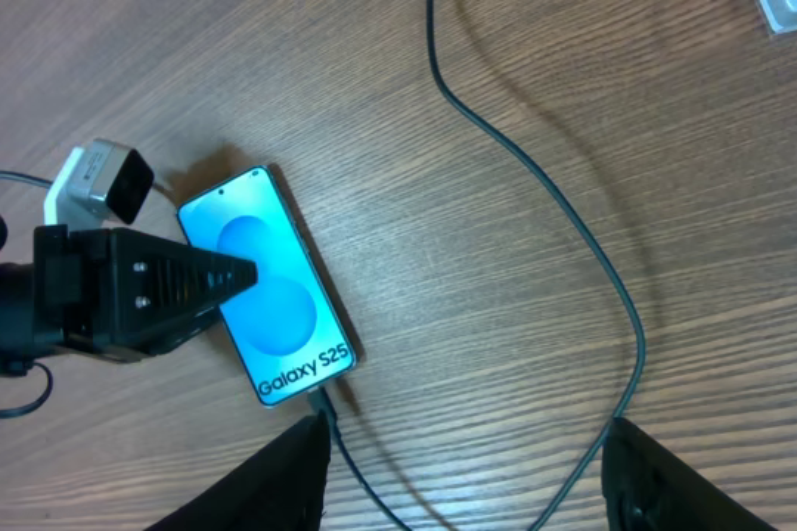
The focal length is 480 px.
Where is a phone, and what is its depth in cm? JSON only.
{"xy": [285, 329], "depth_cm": 30.5}
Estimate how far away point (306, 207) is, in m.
0.31
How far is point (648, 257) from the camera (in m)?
0.24
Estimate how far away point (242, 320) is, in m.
0.31
